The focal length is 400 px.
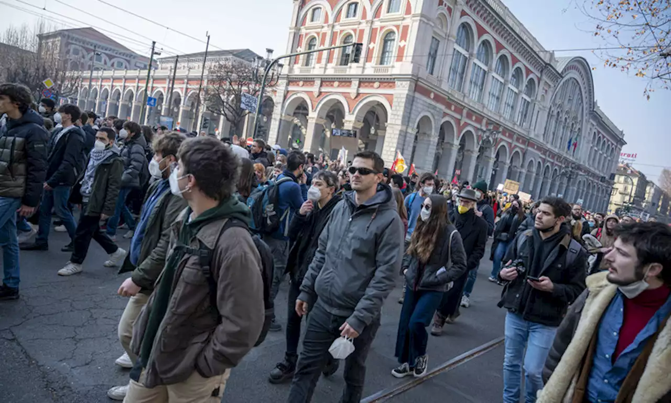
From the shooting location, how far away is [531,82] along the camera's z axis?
129 ft

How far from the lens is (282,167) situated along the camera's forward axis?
7.28 m

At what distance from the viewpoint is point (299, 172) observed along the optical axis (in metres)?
4.76

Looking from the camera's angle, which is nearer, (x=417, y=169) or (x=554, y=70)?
(x=417, y=169)

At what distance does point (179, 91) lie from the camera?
45.0 metres

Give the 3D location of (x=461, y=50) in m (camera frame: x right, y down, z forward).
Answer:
(9.09, -10.91, 28.81)

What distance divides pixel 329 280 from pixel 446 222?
195cm

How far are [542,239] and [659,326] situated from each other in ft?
5.42

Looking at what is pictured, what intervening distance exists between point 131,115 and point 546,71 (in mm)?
48775

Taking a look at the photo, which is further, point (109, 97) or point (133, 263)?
point (109, 97)

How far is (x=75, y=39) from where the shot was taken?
6525cm

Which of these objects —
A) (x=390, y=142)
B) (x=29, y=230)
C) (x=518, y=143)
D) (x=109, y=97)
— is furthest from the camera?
(x=109, y=97)

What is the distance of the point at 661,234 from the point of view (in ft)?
6.59

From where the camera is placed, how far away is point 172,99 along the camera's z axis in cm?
4722

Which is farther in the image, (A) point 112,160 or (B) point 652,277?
(A) point 112,160

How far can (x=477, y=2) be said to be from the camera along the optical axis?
1109 inches

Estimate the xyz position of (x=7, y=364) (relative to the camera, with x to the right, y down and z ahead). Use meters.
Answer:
(-2.65, 1.32, 3.23)

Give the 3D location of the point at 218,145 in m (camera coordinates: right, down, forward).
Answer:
(-0.59, -0.29, 2.03)

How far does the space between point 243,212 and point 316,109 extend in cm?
2777

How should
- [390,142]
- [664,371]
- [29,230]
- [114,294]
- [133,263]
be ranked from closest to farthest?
[664,371] < [133,263] < [114,294] < [29,230] < [390,142]

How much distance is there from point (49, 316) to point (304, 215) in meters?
2.84

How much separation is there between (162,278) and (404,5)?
88.0 ft

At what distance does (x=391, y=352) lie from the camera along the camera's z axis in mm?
4840
